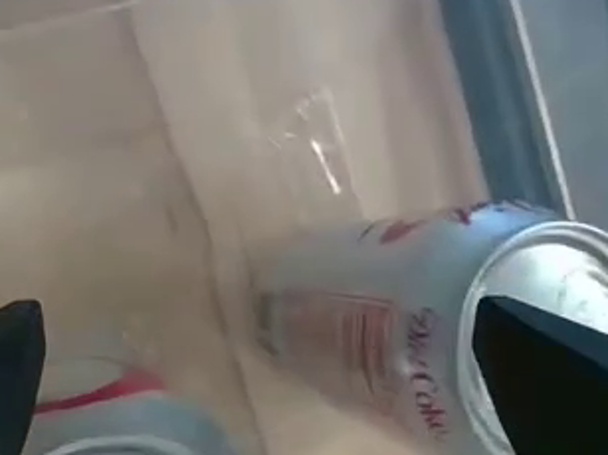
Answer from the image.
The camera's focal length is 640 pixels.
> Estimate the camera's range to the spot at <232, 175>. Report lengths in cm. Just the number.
24.8
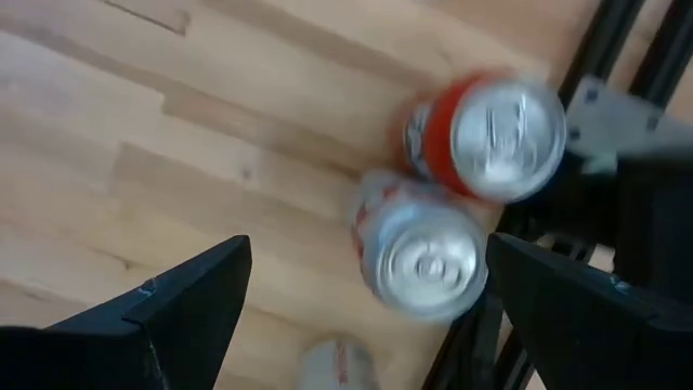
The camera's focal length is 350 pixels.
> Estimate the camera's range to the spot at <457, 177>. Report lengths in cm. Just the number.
15.8
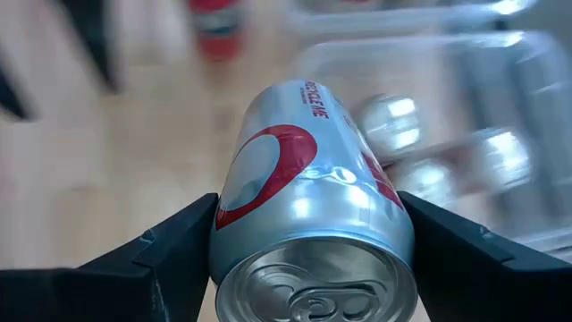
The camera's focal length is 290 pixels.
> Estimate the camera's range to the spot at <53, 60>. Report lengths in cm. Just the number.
34.4
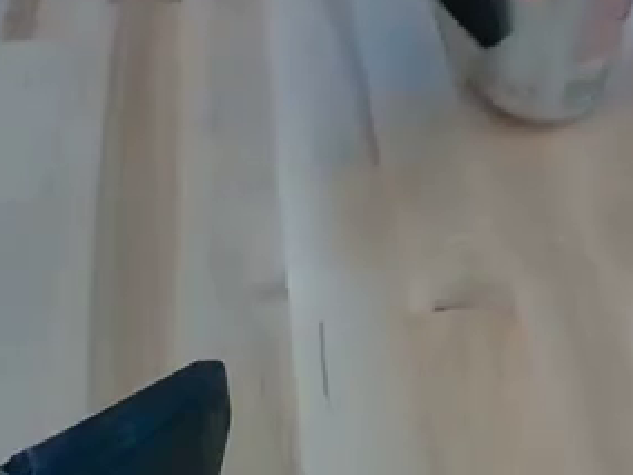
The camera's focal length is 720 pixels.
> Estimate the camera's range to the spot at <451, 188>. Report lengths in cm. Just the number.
32.0
